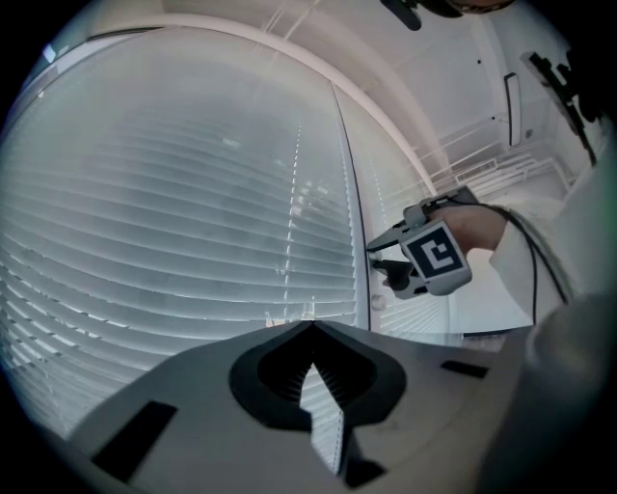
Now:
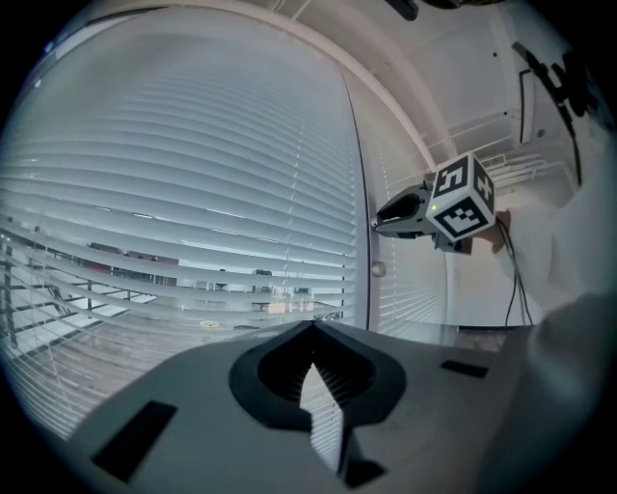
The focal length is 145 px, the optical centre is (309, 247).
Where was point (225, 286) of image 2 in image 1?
hidden
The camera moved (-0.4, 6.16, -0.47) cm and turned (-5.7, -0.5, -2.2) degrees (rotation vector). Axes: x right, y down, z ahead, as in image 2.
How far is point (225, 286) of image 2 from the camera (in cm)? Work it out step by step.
Same point in image 1: hidden, so can't triangulate
Estimated depth ≈ 15.9 cm
